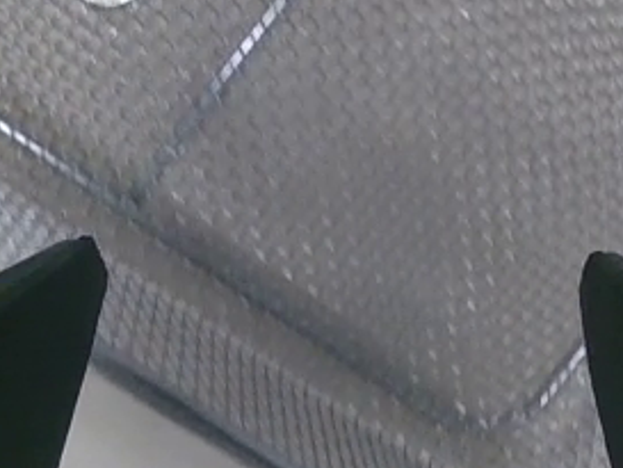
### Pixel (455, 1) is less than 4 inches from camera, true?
No

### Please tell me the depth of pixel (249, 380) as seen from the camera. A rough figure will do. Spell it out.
Ten inches

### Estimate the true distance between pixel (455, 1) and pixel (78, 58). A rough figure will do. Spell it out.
Four inches

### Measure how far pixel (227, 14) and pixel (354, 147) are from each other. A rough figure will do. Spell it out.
Two inches

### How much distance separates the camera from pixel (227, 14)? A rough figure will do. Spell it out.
Ten inches

